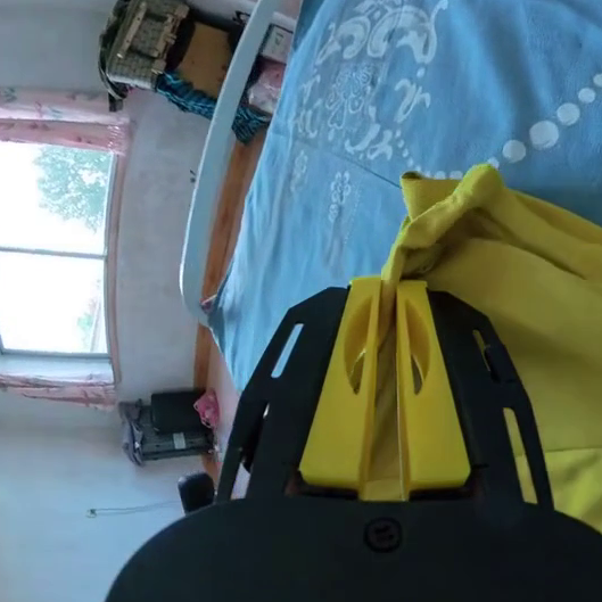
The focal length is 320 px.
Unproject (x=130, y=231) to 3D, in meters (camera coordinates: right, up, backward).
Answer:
(-1.728, 0.650, -2.982)

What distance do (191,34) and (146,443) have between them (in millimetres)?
4210

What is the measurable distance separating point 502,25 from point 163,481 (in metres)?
4.801

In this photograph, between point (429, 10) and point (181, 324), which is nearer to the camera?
point (429, 10)

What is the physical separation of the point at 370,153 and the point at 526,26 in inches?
8.05

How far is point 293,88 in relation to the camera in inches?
20.23

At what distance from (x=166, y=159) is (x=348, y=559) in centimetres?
326.6

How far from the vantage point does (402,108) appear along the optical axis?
0.277 meters

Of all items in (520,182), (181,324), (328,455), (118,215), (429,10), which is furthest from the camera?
(181,324)

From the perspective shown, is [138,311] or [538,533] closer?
[538,533]

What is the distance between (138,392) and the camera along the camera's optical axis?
3.999 meters

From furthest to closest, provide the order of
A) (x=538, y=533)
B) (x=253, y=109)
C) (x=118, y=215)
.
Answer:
(x=118, y=215) > (x=253, y=109) > (x=538, y=533)

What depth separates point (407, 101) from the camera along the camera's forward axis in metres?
0.271

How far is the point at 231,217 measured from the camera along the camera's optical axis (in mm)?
3168

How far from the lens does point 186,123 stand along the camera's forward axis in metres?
2.606

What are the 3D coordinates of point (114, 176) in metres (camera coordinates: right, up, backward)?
(-1.797, 1.090, -2.655)

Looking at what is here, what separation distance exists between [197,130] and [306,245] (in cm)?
285.9

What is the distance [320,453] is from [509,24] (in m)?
0.318

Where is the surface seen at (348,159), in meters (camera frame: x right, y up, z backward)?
(0.051, 0.168, -0.356)

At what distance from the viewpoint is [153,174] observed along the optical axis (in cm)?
276.7

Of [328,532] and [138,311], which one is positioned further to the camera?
[138,311]

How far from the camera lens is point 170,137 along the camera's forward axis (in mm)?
2631

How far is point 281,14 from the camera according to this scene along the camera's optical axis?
1.392m
